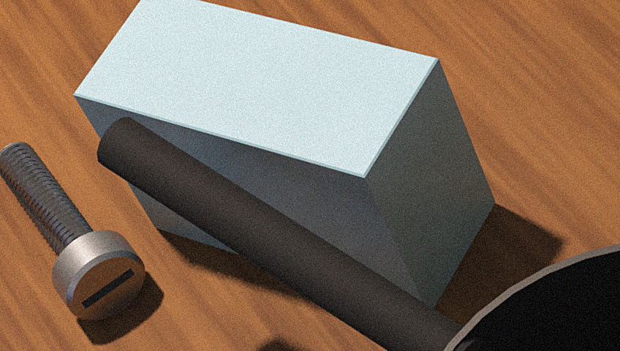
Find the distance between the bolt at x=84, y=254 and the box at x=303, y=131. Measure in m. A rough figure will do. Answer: 0.13
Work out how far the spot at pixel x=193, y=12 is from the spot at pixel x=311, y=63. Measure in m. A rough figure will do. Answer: 0.07
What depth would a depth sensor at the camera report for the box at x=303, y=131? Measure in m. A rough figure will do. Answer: 0.80
